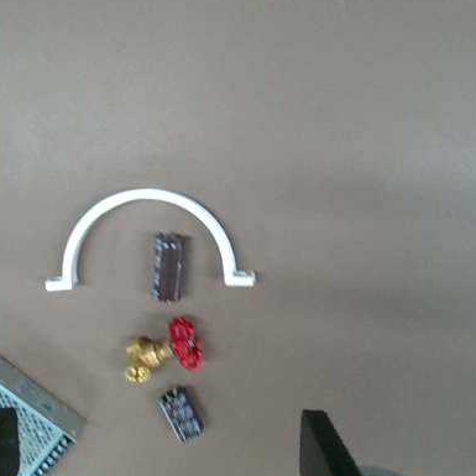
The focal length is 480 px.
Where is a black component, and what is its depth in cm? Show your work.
Pixel: (178, 407)
Edge pixels: (170, 390), (192, 438)
Apparent size = √((192 - 170)² + (438 - 390)²) = 53 px
True size ≈ 5.2 cm
Distance from the camera = focal length × true size / apparent size = 480 × 5.2 / 53 = 47.1 cm
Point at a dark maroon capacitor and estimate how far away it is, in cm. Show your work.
Pixel: (167, 242)
Edge pixels: (167, 302), (170, 234)
Apparent size = √((170 - 167)² + (302 - 234)²) = 68 px
True size ≈ 6.4 cm
Distance from the camera = focal length × true size / apparent size = 480 × 6.4 / 68 = 45.2 cm
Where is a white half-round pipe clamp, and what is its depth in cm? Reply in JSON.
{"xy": [236, 277], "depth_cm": 44.7}
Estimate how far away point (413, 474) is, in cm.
49.6
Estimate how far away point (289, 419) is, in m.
0.495
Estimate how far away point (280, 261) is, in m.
0.463
